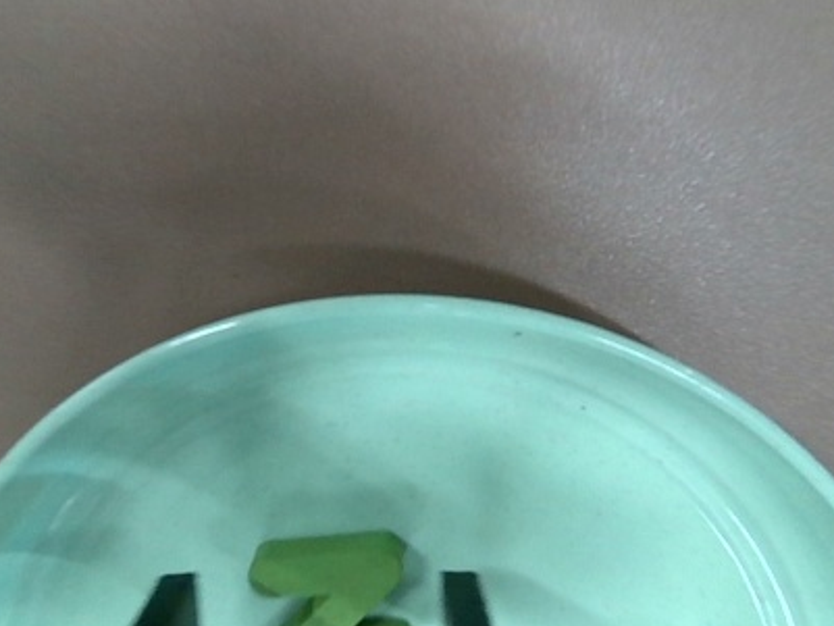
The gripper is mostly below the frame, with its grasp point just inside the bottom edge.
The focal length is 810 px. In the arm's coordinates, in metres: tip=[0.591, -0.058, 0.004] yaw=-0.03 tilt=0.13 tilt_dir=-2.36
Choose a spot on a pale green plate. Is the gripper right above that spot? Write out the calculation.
Pale green plate: at (654, 539)
Where the gripper would land: (318, 612)
Offset right in the picture ≈ 0.065 m
Offset up in the picture ≈ 0.019 m
Picture right, in the arm's axes = (cos(yaw), sin(yaw)) = (cos(-0.03), sin(-0.03)) = (1.000, -0.030)
Picture up, in the arm's axes = (-sin(yaw), cos(yaw)) = (0.030, 1.000)
Move = offset right × picture right + offset up × picture up = 0.065 × (1.000, -0.030) + 0.019 × (0.030, 1.000) = (0.066, 0.017) m
Target = tip + move = (0.591, -0.058) + (0.066, 0.017) = (0.657, -0.041) m
Distance to move = √(0.066² + 0.017²) = 0.068 m
Lined up (within 0.02 m)? 0.068 ≥ 0.02, so no
